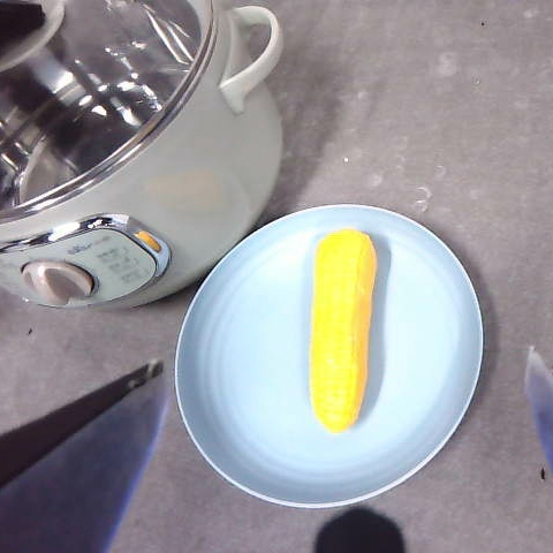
Prompt: How far away is the corn from the hand's fingertips?
Response: I estimate 177 mm.

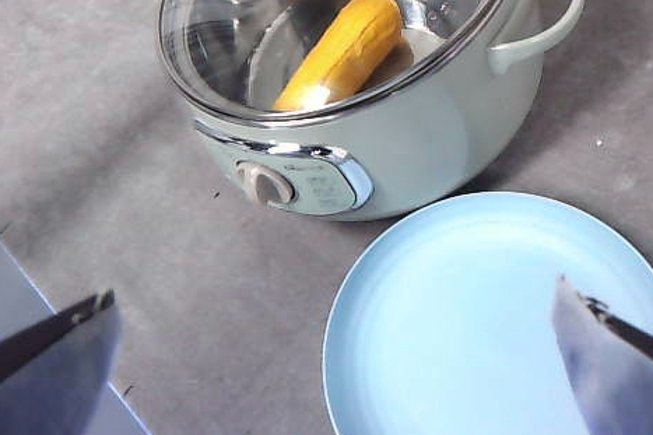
Prompt: How far away is the corn at (x=341, y=53) from the hand's fingertips?
Response: I estimate 311 mm.

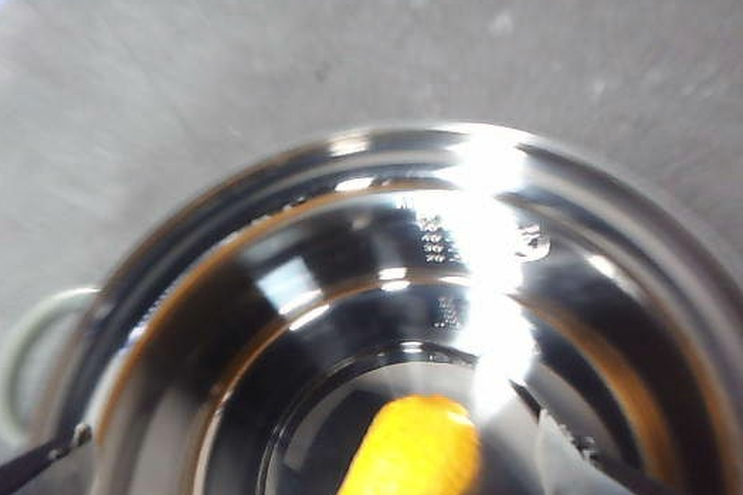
Prompt: How far away is the shiny bowl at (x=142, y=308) from the hand's fingertips?
Response: I estimate 128 mm.

